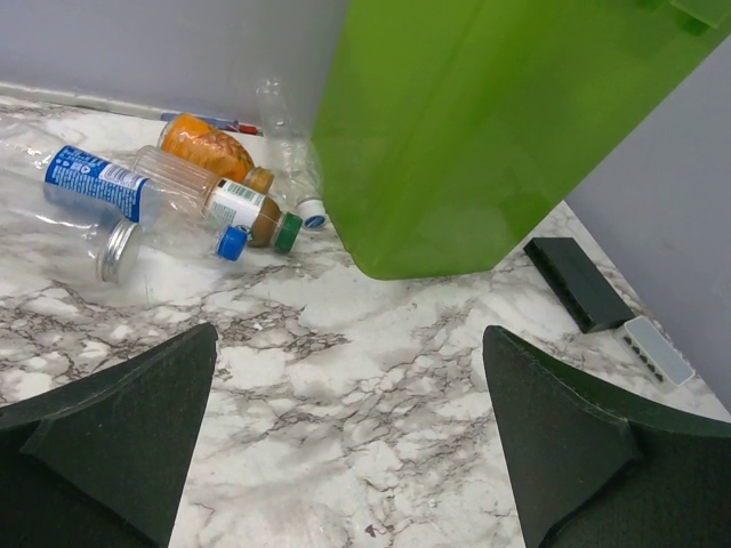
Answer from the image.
3D distance between the black box at pixel <583, 283> and the marble at pixel <348, 333> ... 38.5 centimeters
the point at <134, 449> distance from the point at <184, 247> ... 37.0 centimeters
distance between the point at <538, 521> and the point at <331, 522> ... 27.1 centimeters
farther object (the point at <412, 170> | the black box at pixel <583, 283>) ... The black box at pixel <583, 283>
